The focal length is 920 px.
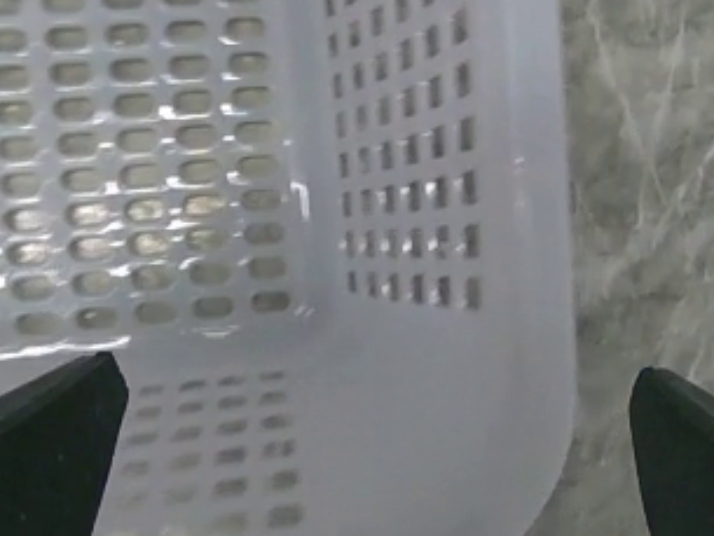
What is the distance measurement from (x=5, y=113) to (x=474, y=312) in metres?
0.151

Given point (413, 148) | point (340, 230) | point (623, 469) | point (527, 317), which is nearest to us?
point (527, 317)

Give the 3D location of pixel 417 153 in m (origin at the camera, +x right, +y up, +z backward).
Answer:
(0.014, 0.026, -0.209)

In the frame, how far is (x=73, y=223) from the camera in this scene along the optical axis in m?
0.259

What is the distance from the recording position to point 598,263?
0.274m

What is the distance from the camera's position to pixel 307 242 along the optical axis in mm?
264

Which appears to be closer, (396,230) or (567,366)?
(567,366)

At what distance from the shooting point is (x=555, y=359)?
0.165 m

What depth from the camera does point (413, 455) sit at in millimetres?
186

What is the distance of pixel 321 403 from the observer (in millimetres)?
227

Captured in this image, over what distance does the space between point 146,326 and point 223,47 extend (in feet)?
0.266

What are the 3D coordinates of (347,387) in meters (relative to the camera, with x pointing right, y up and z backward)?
(-0.002, -0.030, -0.232)

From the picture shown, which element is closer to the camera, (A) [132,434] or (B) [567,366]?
(B) [567,366]

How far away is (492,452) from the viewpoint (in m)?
0.167

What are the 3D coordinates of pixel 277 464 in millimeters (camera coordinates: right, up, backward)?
(-17, -42, -199)

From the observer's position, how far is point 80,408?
0.443ft

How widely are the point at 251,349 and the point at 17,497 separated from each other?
0.492ft

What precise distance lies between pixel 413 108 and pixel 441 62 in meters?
0.023

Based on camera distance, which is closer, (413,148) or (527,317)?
(527,317)

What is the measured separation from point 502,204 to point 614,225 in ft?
0.390

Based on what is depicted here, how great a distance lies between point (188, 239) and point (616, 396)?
136 millimetres

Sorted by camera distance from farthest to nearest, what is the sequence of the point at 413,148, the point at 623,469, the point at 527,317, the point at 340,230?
1. the point at 623,469
2. the point at 340,230
3. the point at 413,148
4. the point at 527,317

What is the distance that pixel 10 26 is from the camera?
10.00 inches
